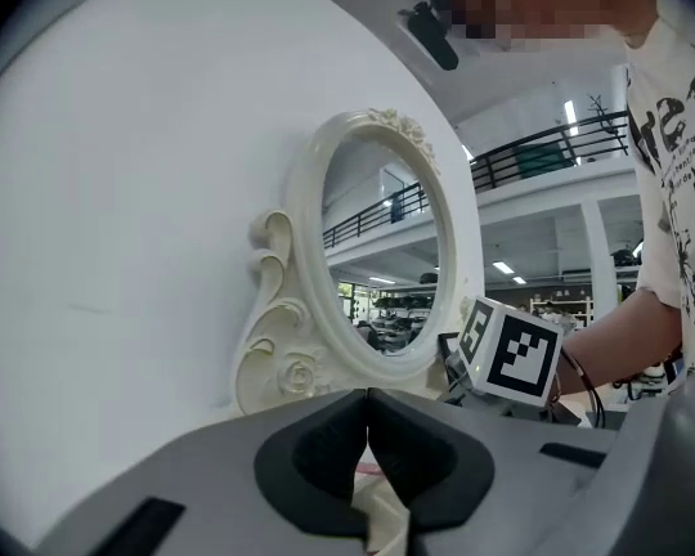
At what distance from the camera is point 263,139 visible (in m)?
0.299

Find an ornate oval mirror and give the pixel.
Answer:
(386, 264)

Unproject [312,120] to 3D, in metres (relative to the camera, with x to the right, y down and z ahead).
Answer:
(-0.079, -0.330, 0.351)

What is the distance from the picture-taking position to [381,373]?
0.337 m

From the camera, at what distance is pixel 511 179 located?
2.278 metres

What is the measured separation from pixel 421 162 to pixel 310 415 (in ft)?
2.232

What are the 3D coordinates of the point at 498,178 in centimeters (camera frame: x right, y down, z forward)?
(235.9, -166.1, 243.0)

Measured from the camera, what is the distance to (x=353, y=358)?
1.006 ft

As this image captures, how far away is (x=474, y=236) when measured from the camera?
0.772 meters

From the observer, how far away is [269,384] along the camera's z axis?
0.232 meters

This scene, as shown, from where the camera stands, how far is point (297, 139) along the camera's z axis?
0.332 meters

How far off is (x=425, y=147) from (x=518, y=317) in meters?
0.611

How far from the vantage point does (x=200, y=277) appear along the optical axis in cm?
24.2

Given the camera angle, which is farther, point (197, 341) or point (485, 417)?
point (197, 341)

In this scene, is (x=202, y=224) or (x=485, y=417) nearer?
(x=485, y=417)

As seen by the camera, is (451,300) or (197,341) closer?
(197,341)

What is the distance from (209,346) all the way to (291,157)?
1.105 feet

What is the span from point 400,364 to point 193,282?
39.4cm
